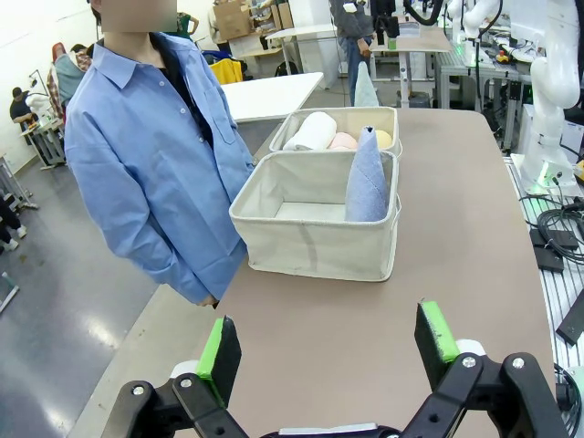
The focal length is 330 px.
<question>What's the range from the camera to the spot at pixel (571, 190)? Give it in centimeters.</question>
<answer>Roughly 79.2cm from the viewpoint.</answer>
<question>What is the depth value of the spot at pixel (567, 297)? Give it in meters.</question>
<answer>The depth is 0.574m.</answer>
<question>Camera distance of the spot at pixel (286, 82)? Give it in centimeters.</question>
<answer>168.8cm from the camera.</answer>
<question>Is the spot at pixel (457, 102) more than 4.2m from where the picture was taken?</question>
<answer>Nope.</answer>
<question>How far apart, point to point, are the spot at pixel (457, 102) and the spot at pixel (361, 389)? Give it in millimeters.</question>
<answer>They're about 2917mm apart.</answer>
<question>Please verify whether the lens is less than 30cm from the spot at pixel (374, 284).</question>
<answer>Nope.</answer>
